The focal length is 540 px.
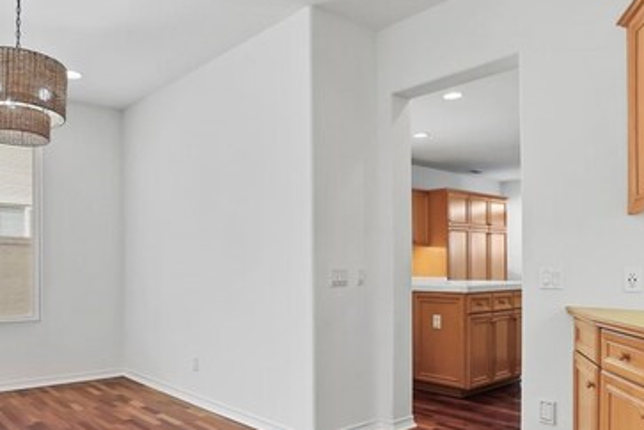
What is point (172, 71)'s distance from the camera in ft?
16.1

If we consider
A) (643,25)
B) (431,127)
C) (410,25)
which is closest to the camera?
(643,25)

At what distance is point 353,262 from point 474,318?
1.85 meters

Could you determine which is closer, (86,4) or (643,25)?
(643,25)

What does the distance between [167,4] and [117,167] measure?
8.77 feet

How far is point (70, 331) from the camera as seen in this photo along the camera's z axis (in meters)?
5.27

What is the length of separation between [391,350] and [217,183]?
194cm

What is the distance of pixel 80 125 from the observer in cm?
556

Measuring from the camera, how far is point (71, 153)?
215 inches

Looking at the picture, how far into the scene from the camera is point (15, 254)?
490 cm

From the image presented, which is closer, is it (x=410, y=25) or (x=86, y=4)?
(x=86, y=4)

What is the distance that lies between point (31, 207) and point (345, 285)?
3.34m

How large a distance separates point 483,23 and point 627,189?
1.38m

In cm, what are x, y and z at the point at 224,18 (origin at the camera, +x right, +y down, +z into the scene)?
(-72, -139, 392)

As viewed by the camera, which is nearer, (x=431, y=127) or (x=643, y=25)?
(x=643, y=25)

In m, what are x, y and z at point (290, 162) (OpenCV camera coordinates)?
(-0.25, -0.36, 3.89)

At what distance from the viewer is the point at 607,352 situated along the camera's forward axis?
2527 millimetres

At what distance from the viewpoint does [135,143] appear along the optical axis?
223 inches

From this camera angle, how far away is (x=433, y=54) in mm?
4005

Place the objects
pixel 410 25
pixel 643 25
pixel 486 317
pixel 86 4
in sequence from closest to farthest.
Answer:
1. pixel 643 25
2. pixel 86 4
3. pixel 410 25
4. pixel 486 317

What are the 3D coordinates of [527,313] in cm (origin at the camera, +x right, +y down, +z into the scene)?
(117, 59, 337)

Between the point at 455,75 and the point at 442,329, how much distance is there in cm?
245

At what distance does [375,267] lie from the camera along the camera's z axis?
4.12 metres
